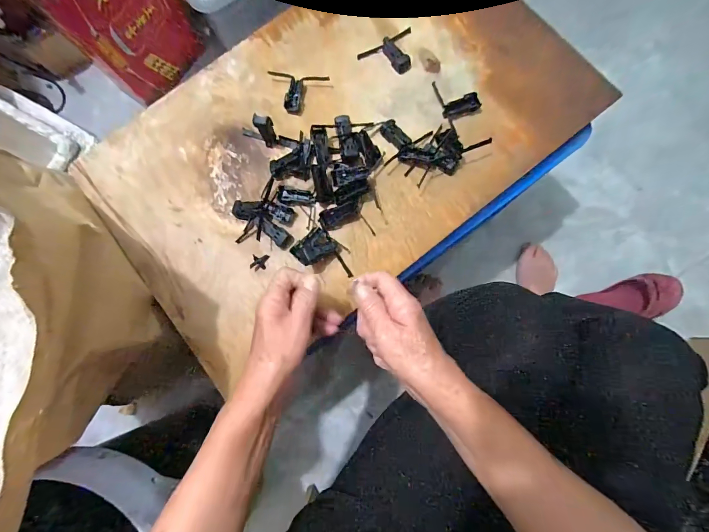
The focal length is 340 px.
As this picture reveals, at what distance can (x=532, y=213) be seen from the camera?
765 millimetres

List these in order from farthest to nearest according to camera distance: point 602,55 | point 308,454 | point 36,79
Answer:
point 602,55
point 36,79
point 308,454

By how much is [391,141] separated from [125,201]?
364mm

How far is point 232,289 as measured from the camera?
0.427 metres

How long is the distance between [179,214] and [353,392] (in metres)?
0.480

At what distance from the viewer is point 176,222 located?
1.451 feet

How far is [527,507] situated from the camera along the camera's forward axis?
0.853ft

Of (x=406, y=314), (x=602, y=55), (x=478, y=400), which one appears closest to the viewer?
(x=478, y=400)

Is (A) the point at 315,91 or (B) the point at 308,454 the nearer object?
(A) the point at 315,91

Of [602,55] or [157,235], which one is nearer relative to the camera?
[157,235]

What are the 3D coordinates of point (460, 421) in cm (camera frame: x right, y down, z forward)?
(8.2, 12.0, 26.2)

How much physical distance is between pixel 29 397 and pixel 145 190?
308 mm

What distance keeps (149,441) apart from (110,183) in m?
0.420

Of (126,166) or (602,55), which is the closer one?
(126,166)

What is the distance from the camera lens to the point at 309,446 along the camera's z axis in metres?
0.681

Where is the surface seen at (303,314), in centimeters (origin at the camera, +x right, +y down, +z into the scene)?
(-4.8, 4.5, 31.1)

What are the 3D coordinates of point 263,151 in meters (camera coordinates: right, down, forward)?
(-0.123, -0.155, 0.454)

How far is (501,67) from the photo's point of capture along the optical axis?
457 mm

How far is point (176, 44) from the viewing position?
74.7 centimetres

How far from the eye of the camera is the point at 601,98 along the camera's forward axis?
445mm

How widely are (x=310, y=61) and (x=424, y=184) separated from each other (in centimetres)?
23.6

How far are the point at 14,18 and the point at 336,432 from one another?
1097 millimetres

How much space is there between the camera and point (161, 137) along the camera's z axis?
1.511ft
